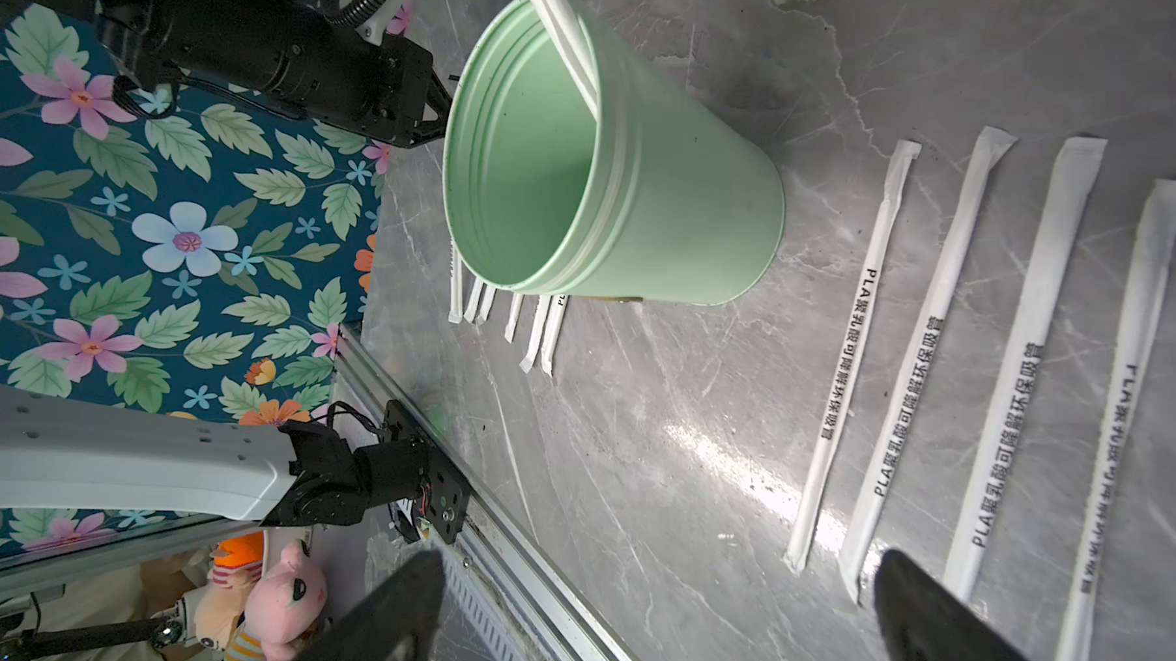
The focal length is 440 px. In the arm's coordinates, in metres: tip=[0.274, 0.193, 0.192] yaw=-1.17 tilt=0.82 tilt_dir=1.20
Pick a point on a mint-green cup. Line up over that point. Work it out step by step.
Mint-green cup: at (640, 204)
Where the gripper would land: (851, 447)
Gap right in the image ≈ -0.040 m
Gap up in the image ≈ 0.098 m
Image right, in the arm's axes = (cos(yaw), sin(yaw)) = (cos(-1.17), sin(-1.17)) = (0.390, -0.921)
Image up, in the arm's axes = (-sin(yaw), cos(yaw)) = (0.921, 0.390)
Move = gap right × image right + gap up × image up = -0.040 × (0.390, -0.921) + 0.098 × (0.921, 0.390) = (0.075, 0.075) m
New position = tip + move = (0.274, 0.193) + (0.075, 0.075) = (0.349, 0.268) m
Distance to move = √(0.075² + 0.075²) = 0.106 m
Lined up before the move (within 0.02 m)? 0.106 ≥ 0.02, so no
